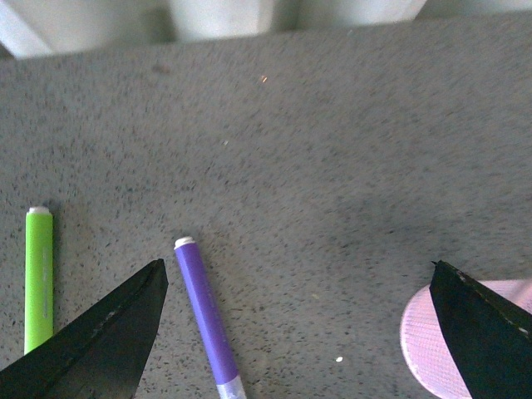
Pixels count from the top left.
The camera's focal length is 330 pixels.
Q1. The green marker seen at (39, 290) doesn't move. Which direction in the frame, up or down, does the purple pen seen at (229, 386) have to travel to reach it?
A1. up

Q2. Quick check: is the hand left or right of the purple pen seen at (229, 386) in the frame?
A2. right

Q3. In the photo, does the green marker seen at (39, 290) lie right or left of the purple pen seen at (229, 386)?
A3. left

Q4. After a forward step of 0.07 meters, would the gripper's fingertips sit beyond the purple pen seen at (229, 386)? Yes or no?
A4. yes

